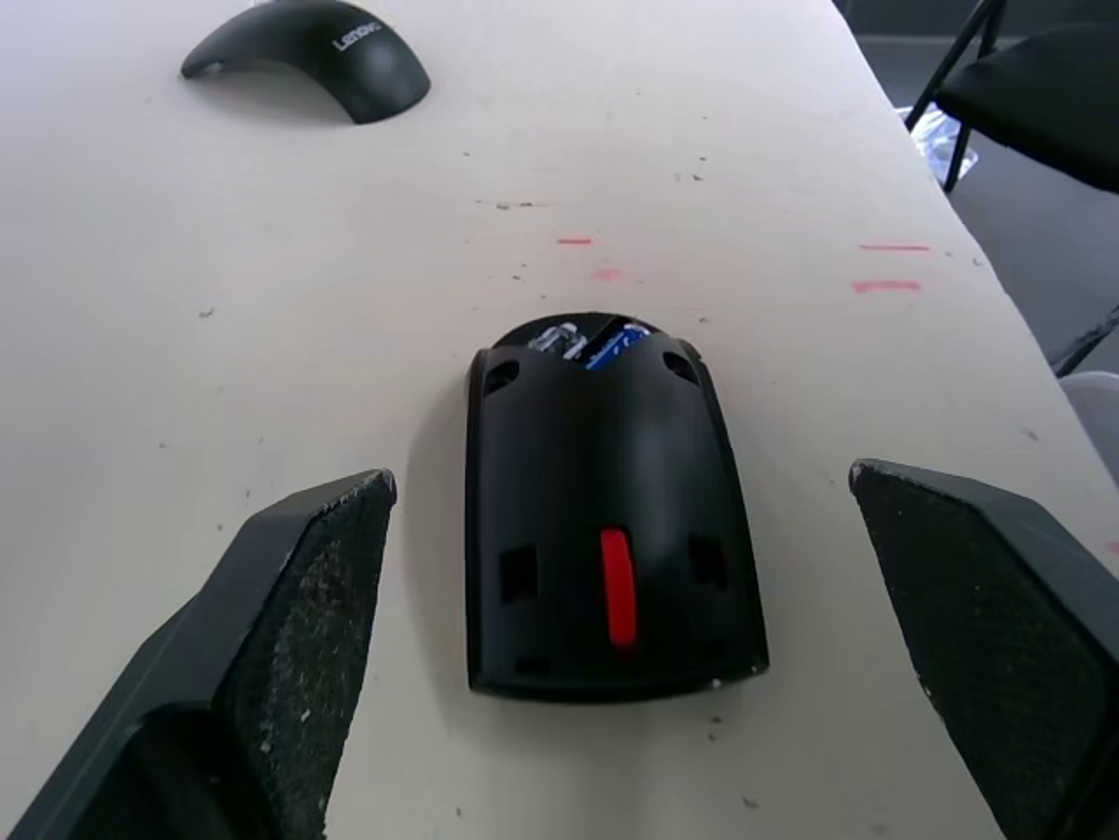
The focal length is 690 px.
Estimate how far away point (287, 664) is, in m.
0.07
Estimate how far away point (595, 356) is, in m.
0.16
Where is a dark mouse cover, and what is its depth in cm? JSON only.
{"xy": [315, 62], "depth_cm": 26.1}
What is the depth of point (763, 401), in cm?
18.0
